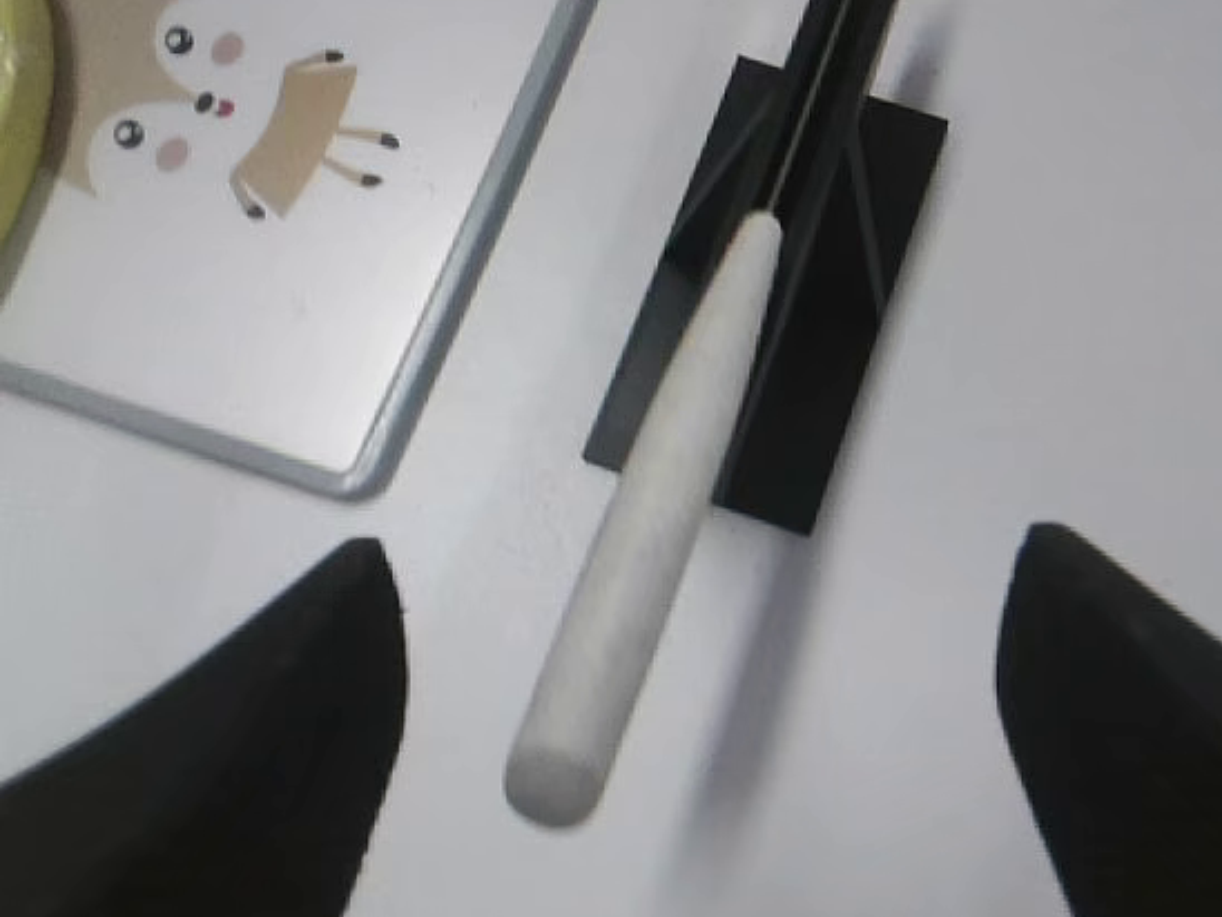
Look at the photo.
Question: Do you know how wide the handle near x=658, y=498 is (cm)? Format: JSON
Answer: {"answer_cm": 2}

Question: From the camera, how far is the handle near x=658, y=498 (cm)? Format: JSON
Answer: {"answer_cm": 20}

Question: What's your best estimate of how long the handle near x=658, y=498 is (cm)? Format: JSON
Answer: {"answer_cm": 13}

